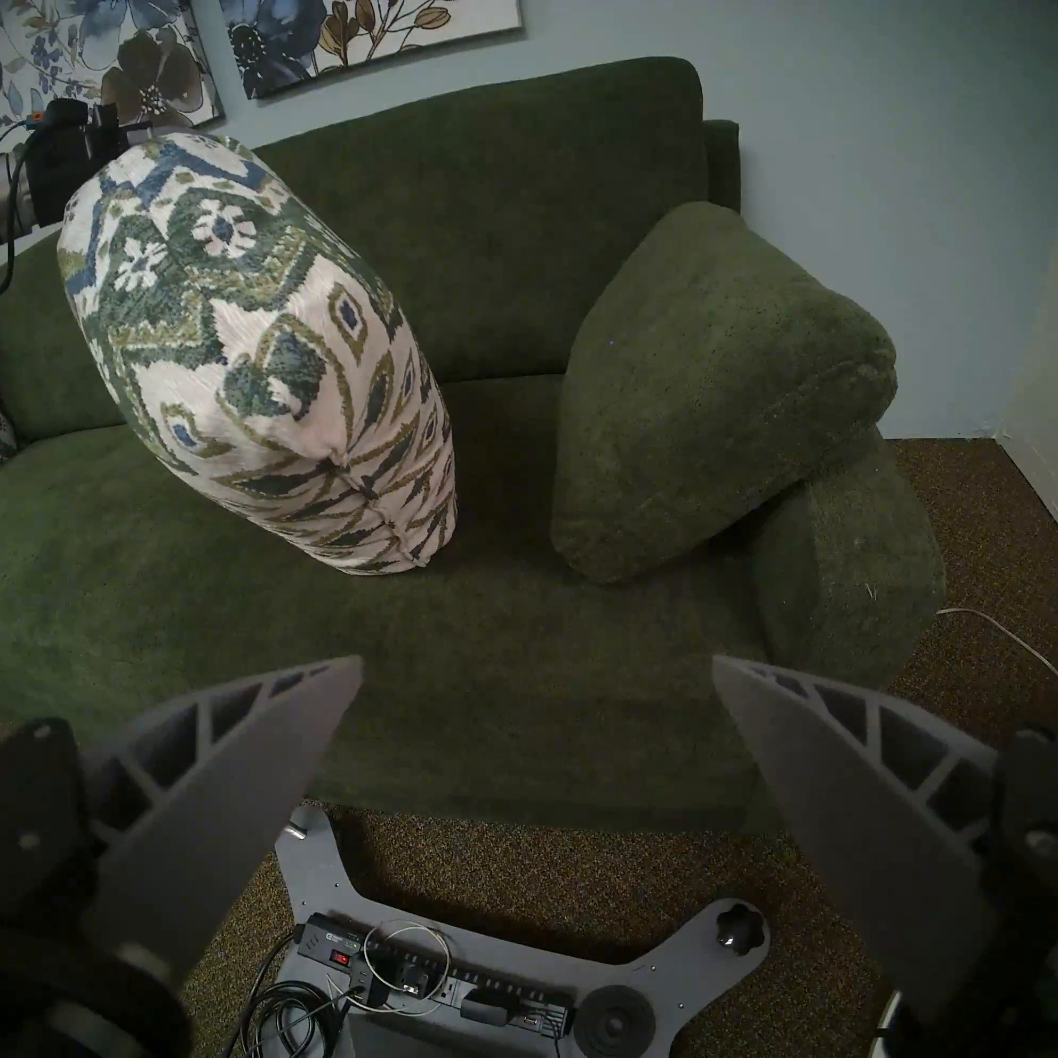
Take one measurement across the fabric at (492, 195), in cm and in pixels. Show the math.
Real size ≈ 44.5 cm
Opposite edges: (473, 88), (524, 374)
Apparent size = √((524 − 473)² + (374 − 88)²) = 291 px
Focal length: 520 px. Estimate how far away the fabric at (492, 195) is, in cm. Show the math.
Depth = focal length × real size / apparent size = 520 × 44.5 / 291 = 79.5 cm
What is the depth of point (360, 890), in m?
0.72
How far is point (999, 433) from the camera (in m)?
1.28
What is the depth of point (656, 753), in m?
0.45
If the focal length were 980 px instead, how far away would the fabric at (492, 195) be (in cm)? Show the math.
Depth = focal length × real size / apparent size = 980 × 44.5 / 291 = 149.9 cm
